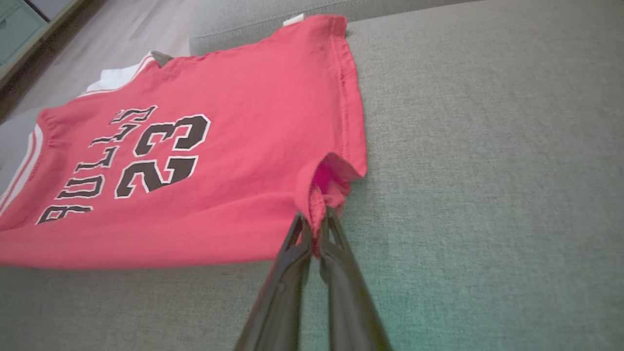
please estimate depth for the spot at pixel <156, 304>
[A] 8.0 cm
[B] 16.1 cm

[B] 16.1 cm

Order the spot at pixel <313, 308> and the spot at pixel <224, 109> by distance to the camera: which is closest?
[A] the spot at pixel <313, 308>
[B] the spot at pixel <224, 109>

[A] the spot at pixel <313, 308>

Estimate the camera's range to the spot at pixel <111, 216>.
[A] 53.2 cm
[B] 31.5 cm
[C] 18.7 cm

[C] 18.7 cm

Calculate the distance from the spot at pixel <111, 216> to the spot at pixel <161, 168>.
[A] 5.3 cm
[B] 2.4 cm

[A] 5.3 cm

